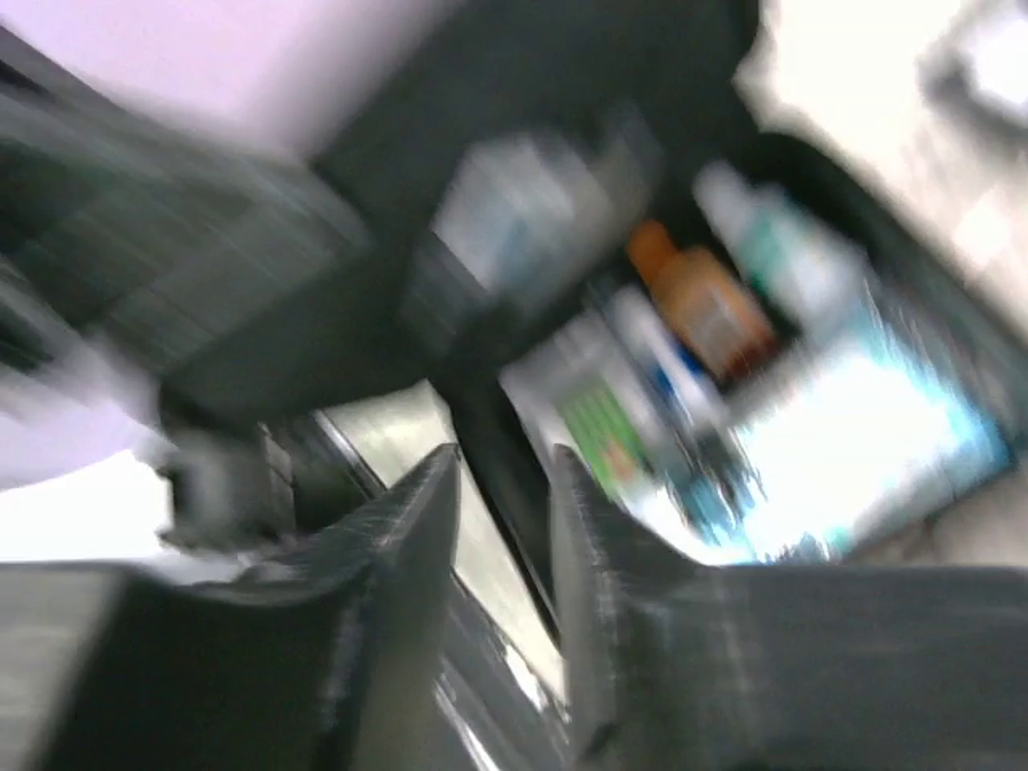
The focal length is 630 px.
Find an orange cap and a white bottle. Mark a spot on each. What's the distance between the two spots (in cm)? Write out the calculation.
Orange cap: pixel (651, 248), depth ≈ 38.5 cm
White bottle: pixel (787, 252), depth ≈ 33.0 cm
Offset in the image plane ≈ 6.3 cm
Depth offset = 38.5 - 33.0 = 5.5 cm
Total distance = √(offset in the image plane² + depth offset²) = √(6.3² + 5.5²) = 8.4 cm
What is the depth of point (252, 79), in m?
0.574
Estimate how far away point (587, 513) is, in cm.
10.1
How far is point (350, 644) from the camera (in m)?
0.061
